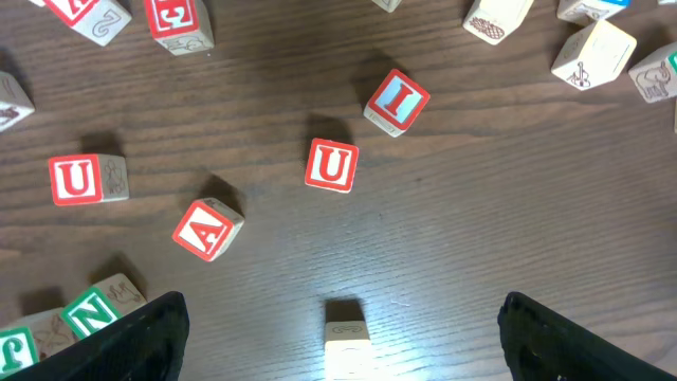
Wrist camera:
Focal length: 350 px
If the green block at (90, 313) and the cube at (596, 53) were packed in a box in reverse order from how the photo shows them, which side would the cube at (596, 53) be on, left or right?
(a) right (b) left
b
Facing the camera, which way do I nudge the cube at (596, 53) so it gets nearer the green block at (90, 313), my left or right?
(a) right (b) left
a
